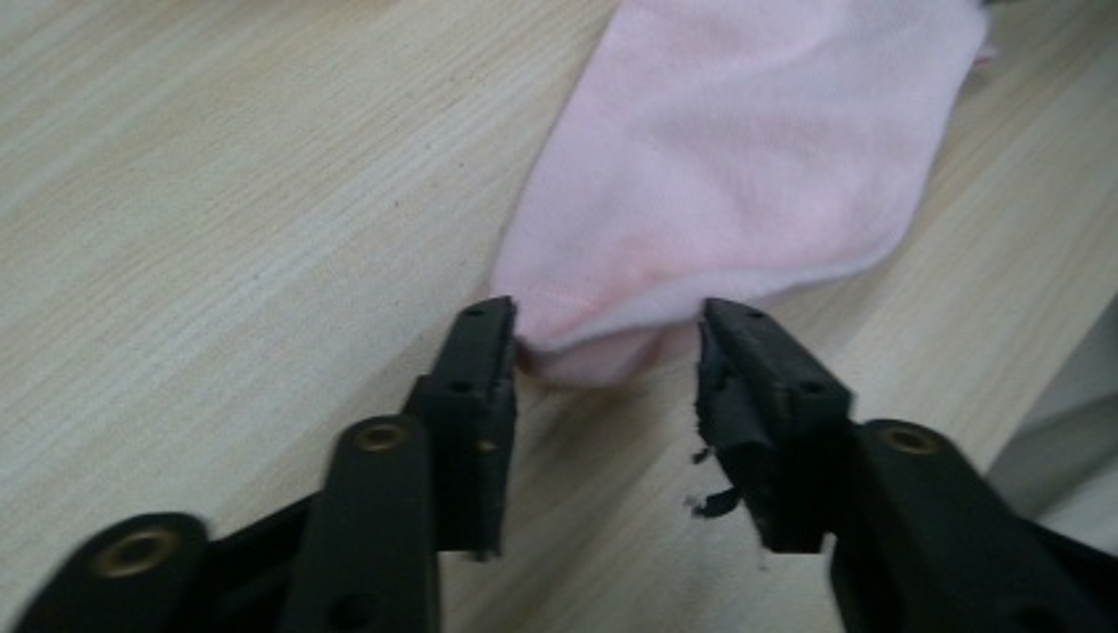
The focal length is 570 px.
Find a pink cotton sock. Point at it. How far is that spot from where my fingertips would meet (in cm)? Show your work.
Where the fingertips would meet: at (608, 354), depth ≈ 11.4 cm
Pink cotton sock: at (734, 164), depth ≈ 13.7 cm
Forward = object depth - fingertip depth = 13.7 - 11.4 = 2.3 cm
Right of the fingertips ≈ 3.2 cm
Down from the fingertips ≈ -4.4 cm
Straight-line distance = sqrt(forward^2 + right^2 + down^2) = sqrt(2.3^2 + 3.2^2 + (-4.4)^2) = 5.9 cm
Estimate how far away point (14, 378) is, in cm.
11.4
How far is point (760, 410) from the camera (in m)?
0.077
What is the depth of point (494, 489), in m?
0.075
